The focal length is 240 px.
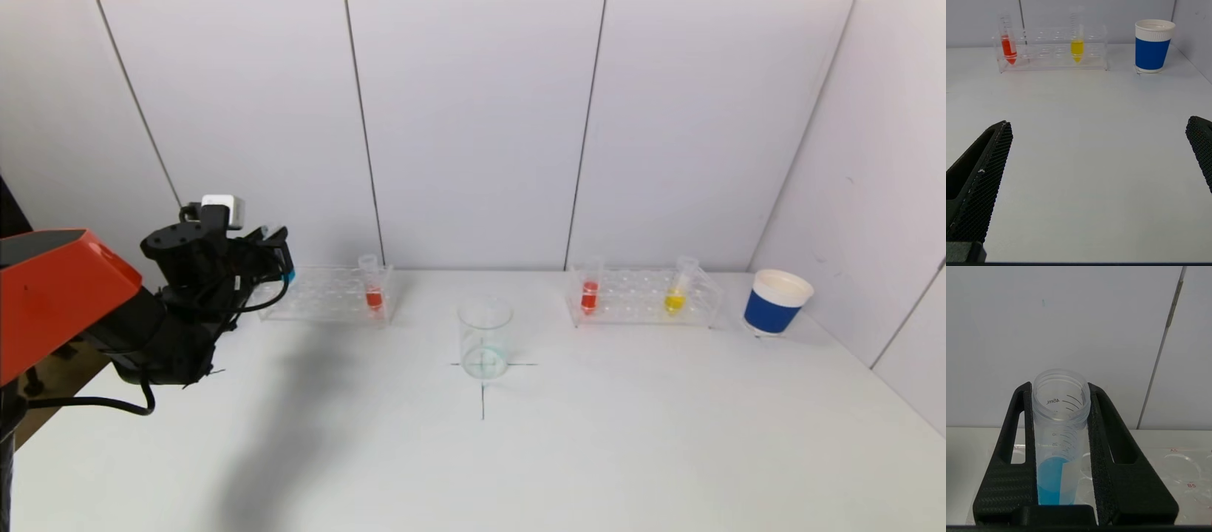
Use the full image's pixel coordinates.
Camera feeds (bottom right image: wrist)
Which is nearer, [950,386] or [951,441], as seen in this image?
[950,386]

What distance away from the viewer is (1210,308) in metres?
0.273

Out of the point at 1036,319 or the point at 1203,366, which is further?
the point at 1203,366

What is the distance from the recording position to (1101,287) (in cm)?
24.5

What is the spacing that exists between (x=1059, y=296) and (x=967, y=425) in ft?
0.765

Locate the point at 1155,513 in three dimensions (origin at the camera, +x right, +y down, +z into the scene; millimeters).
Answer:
(19, 30, 66)

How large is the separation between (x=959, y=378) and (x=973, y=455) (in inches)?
4.39

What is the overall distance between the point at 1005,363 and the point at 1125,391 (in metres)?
0.159

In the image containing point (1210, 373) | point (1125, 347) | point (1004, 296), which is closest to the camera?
point (1004, 296)

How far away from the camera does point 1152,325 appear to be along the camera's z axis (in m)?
0.276

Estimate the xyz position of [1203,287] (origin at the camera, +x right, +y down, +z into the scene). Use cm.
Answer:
(12.2, -11.2, 25.8)

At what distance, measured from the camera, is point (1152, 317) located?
27.0 centimetres

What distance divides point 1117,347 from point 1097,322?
0.127 feet

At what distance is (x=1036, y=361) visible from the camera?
0.288 m

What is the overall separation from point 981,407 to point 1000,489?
282 millimetres

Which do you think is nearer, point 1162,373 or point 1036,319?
point 1036,319

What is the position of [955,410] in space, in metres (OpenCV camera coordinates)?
(-0.180, 0.016, 0.324)

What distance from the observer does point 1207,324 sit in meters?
0.283

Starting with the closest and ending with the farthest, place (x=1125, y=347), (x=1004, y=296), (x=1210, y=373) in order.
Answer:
(x=1004, y=296), (x=1125, y=347), (x=1210, y=373)

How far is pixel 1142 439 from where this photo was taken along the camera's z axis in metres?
0.358

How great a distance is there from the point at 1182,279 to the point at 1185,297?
1.9 cm

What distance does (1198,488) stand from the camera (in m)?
0.298

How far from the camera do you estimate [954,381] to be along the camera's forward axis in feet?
0.966
